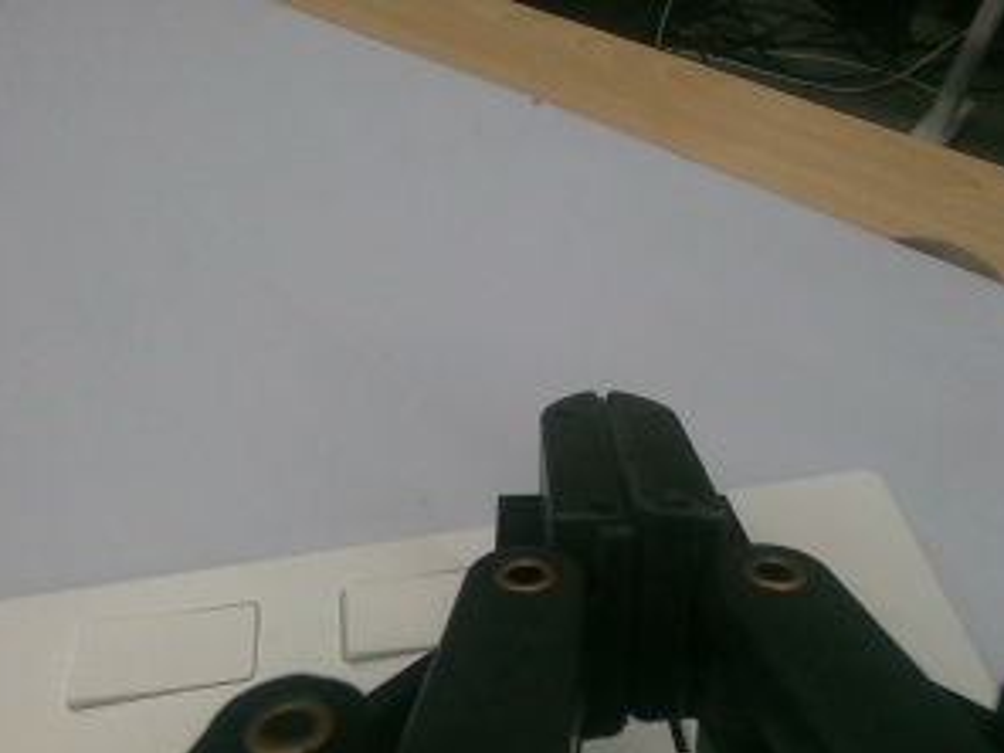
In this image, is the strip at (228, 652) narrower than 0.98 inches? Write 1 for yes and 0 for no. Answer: 1
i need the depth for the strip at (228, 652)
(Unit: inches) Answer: 5 inches
